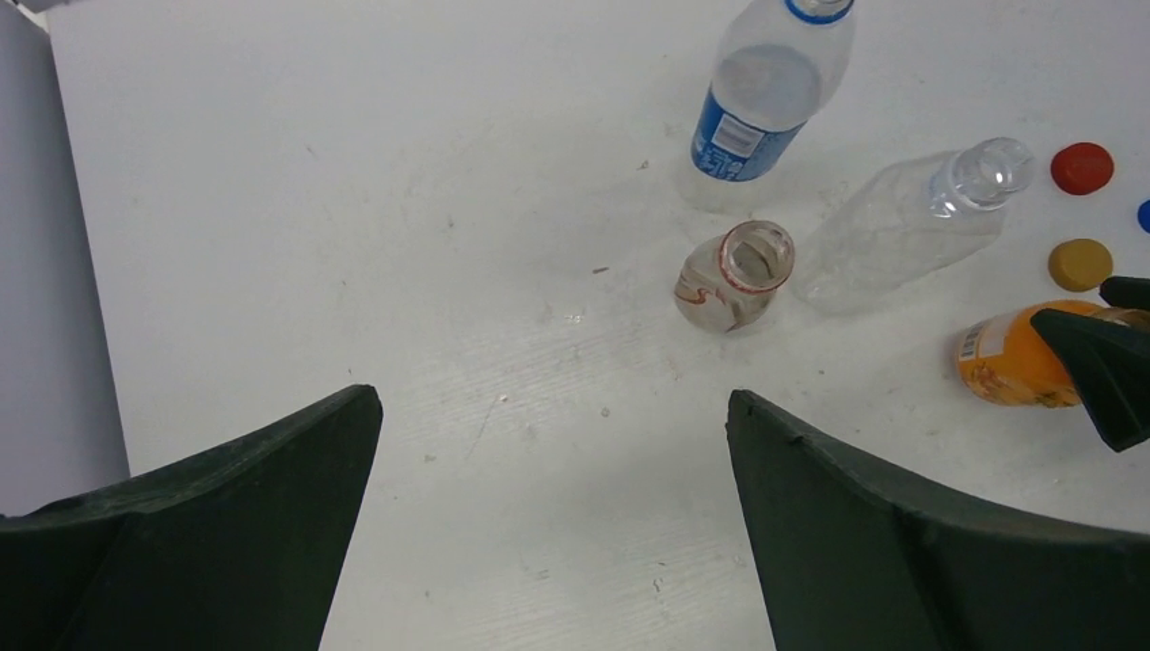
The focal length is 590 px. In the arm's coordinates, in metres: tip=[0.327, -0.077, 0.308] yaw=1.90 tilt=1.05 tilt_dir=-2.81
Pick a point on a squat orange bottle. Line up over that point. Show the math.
Squat orange bottle: at (1012, 372)
Where the gripper would land: (571, 418)
Offset right in the picture ≈ 0.275 m
Offset up in the picture ≈ 0.026 m
Picture right, in the arm's axes = (cos(yaw), sin(yaw)) = (cos(1.90), sin(1.90)) = (-0.323, 0.946)
Picture up, in the arm's axes = (-sin(yaw), cos(yaw)) = (-0.946, -0.323)
Move = offset right × picture right + offset up × picture up = 0.275 × (-0.323, 0.946) + 0.026 × (-0.946, -0.323) = (-0.113, 0.252) m
Goal = tip + move = (0.327, -0.077) + (-0.113, 0.252) = (0.214, 0.175) m
Distance to move = √((-0.113)² + 0.252²) = 0.276 m
Lined up to begin with (within 0.02 m)? 0.276 ≥ 0.02, so no
